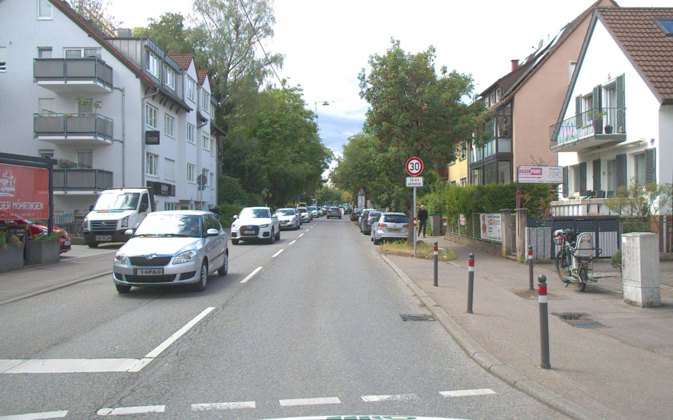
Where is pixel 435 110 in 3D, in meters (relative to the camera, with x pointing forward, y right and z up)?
(18.75, 3.10, 3.06)

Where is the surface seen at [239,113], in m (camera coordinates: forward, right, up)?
(52.39, -9.50, 8.19)

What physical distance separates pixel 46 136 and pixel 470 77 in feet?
68.3

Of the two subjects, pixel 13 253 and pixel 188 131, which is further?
pixel 188 131

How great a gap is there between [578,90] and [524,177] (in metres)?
9.89

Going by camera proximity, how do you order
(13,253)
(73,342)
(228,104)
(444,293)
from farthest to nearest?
1. (228,104)
2. (13,253)
3. (444,293)
4. (73,342)

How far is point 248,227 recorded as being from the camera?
24.7 m

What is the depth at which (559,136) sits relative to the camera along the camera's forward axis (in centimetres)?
2673

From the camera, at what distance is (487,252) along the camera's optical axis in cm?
1978

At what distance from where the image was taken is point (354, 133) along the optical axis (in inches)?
2043

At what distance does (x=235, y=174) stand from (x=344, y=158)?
10445mm

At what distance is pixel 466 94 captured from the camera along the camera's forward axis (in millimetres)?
19588

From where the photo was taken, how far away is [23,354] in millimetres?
6215

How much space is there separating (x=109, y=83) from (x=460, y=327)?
27340mm

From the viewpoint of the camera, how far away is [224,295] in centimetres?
1014

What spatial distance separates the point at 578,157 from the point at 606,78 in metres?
3.83

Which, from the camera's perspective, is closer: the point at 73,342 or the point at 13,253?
the point at 73,342

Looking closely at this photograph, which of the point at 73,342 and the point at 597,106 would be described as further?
the point at 597,106

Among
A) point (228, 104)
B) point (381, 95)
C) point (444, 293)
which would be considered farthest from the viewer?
point (228, 104)

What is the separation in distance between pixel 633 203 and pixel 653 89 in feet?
12.2

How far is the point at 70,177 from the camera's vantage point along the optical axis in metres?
28.2

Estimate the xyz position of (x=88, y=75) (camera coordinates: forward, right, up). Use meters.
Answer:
(28.25, -12.68, 6.27)

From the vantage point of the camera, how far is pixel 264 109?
53769mm
